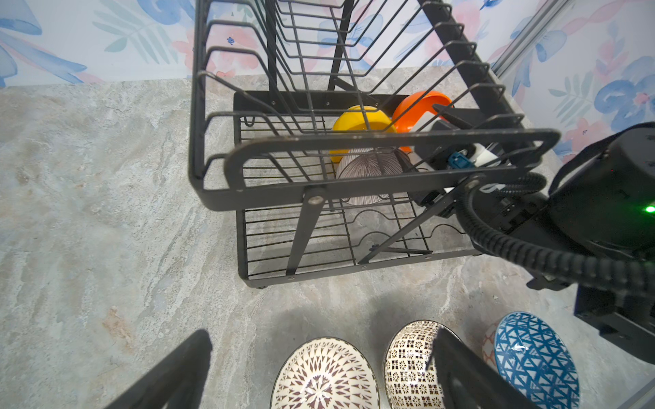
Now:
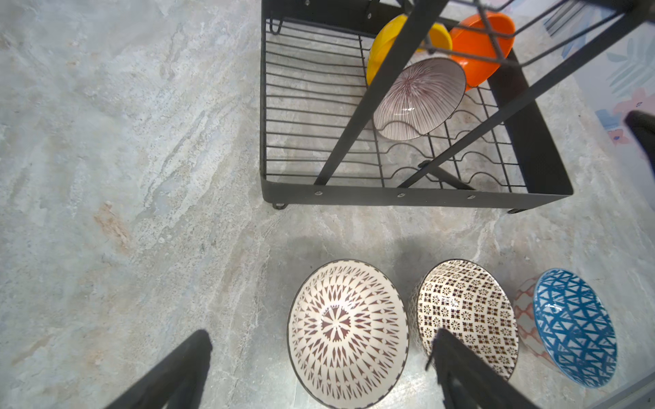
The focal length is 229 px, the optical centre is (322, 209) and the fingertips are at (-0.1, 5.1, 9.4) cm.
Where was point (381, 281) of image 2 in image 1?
[352, 351]
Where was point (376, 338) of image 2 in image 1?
[354, 403]
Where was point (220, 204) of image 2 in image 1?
[210, 292]
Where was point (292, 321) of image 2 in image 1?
[274, 403]
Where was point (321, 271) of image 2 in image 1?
[298, 351]
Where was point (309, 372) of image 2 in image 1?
out of view
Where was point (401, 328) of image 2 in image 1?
[372, 395]
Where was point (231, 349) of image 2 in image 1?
out of view
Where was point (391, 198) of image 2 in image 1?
[358, 269]
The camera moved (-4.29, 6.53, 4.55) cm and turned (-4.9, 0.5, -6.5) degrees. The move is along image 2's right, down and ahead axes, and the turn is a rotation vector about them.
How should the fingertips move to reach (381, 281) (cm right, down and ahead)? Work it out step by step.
In image 1: (352, 351)
Lens distortion: small
Corrected for the turn = (352, 351) rotated by (4.9, -0.5, 6.5) degrees = (334, 327)
Shift in x = 334 - 381 = -47 px
Pixels from centre = 334 - 322 = 12 px
Depth = (focal length * move right - pixels from centre * move ahead) / shift = (229 * (-4.29) - 12 * 4.55) / (-47) = (-982.41 - 54.6) / (-47) = -1037.01 / (-47) = 22.1 cm
Right of the camera ≈ 5.7 cm
Down from the camera ≈ 6.4 cm
From the fingertips = (right, down, depth) - fingertips = (5.7, 6.4, 22.1) - (-0.1, 5.1, 9.4) = (5.8, 1.3, 12.7) cm
Between the fingers? no
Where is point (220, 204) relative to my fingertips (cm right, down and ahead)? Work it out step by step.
In image 1: (210, 292)
Lens distortion: small, but non-square pixels can throw off triangulation
Depth ≈ 26.7 cm
Right of the camera = (x - centre x) * depth / focal length = (220 - 322) * 26.7 / 229 = -11.9 cm
Down from the camera = (y - centre y) * depth / focal length = (204 - 209) * 26.7 / 229 = -0.6 cm
From the fingertips = (right, down, depth) - fingertips = (-11.9, -0.6, 26.7) - (-0.1, 5.1, 9.4) = (-11.8, -5.7, 17.3) cm
Between the fingers? no
